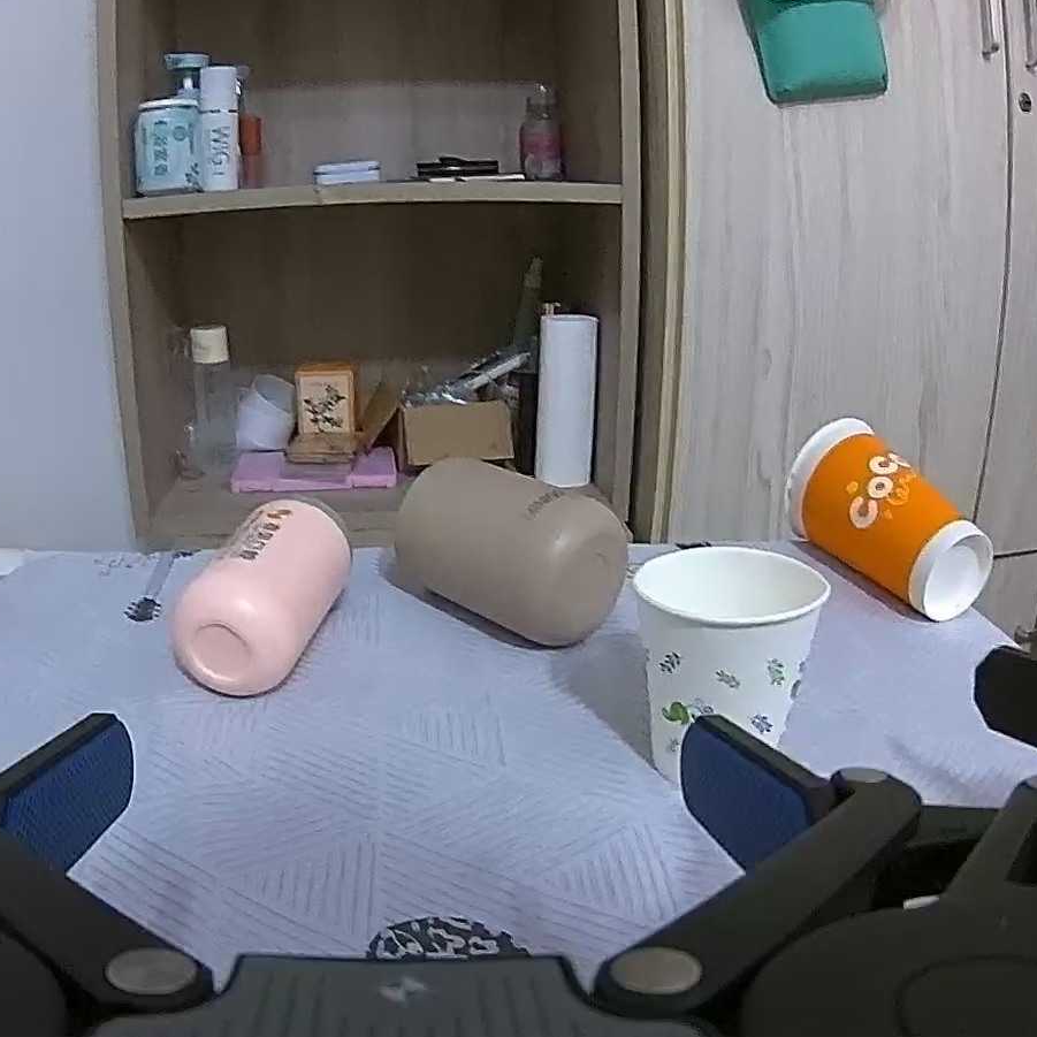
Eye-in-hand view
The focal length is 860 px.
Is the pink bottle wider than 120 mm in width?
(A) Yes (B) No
B
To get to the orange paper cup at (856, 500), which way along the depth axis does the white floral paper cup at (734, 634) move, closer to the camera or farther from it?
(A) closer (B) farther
B
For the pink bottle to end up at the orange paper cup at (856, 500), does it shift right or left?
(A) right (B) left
A
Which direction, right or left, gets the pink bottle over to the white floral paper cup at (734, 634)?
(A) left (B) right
B
